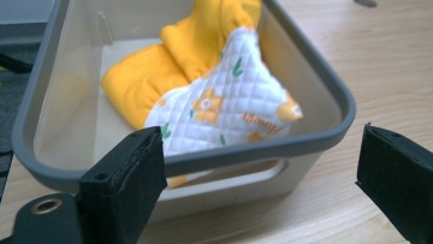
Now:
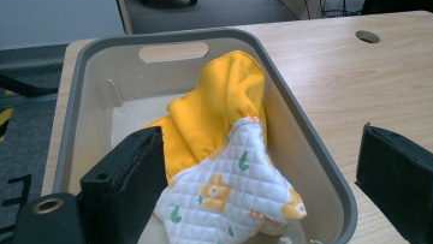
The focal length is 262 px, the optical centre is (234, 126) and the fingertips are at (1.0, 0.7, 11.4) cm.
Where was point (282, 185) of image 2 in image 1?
[277, 87]
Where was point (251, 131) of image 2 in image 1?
[247, 39]
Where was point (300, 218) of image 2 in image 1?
[295, 119]
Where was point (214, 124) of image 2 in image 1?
[208, 47]
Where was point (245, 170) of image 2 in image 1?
[239, 75]
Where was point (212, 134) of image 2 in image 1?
[206, 56]
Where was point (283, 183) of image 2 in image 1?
[278, 85]
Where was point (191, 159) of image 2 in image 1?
[183, 79]
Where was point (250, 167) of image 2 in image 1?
[245, 71]
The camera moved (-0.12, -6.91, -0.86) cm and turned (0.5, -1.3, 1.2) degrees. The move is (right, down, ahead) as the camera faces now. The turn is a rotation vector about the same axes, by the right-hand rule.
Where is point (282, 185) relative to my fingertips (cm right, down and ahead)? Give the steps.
Match in image 1: (277, 87)
Lens distortion: small
With the camera's turn undone = (277, 87) rotated by (-0.5, 1.3, -1.2) degrees = (282, 88)
Parallax in y = 88 − 185 = -97 px
Pixels from centre = 88 − 126 = -38 px
Depth = (focal length × move down − pixels from centre × move ahead) / parallax = (262 × (-6.91) − (-38) × (-0.86)) / (-97) = (-1810.42 − 32.68) / (-97) = -1843.1 / (-97) = 19.0 cm
Right of the camera = (x − centre x) × depth / focal length = (282 − 234) × 19.0 / 262 = 3.5 cm
Down from the camera = (y − centre y) × depth / focal length = (185 − 126) × 19.0 / 262 = 4.3 cm
From the fingertips = (right, down, depth) − fingertips = (3.5, 4.3, 19.0) − (1.0, 0.7, 11.4) = (2.5, 3.6, 7.6) cm
Between the fingers? no
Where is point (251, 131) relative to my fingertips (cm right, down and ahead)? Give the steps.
Match in image 1: (247, 39)
Lens distortion: small
With the camera's turn undone = (247, 39) rotated by (-0.5, 1.3, -1.2) degrees = (251, 41)
Parallax in y = 41 − 131 = -90 px
Pixels from centre = 41 − 126 = -85 px
Depth = (focal length × move down − pixels from centre × move ahead) / parallax = (262 × (-6.91) − (-85) × (-0.86)) / (-90) = (-1810.42 − 73.1) / (-90) = -1883.52 / (-90) = 20.9 cm
Right of the camera = (x − centre x) × depth / focal length = (251 − 234) × 20.9 / 262 = 1.4 cm
Down from the camera = (y − centre y) × depth / focal length = (131 − 126) × 20.9 / 262 = 0.4 cm
From the fingertips = (right, down, depth) − fingertips = (1.4, 0.4, 20.9) − (1.0, 0.7, 11.4) = (0.4, -0.3, 9.5) cm
Between the fingers? no
